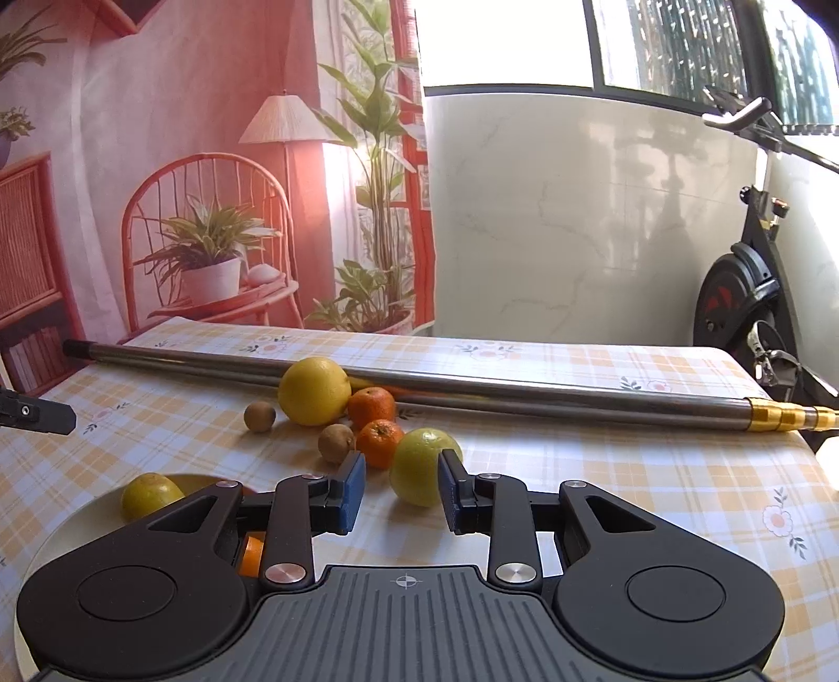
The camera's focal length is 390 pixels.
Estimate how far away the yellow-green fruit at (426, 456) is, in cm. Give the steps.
Real size: about 4.8 cm
Endpoints: (404, 500), (441, 430)
Size in pixels = sqrt((441 - 404)^2 + (500 - 430)^2) = 79 px
Distance = focal length * real size / size in pixels = 390 * 4.8 / 79 = 23.7 cm
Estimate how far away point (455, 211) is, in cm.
128.3
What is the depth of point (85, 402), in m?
0.374
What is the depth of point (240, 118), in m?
0.691
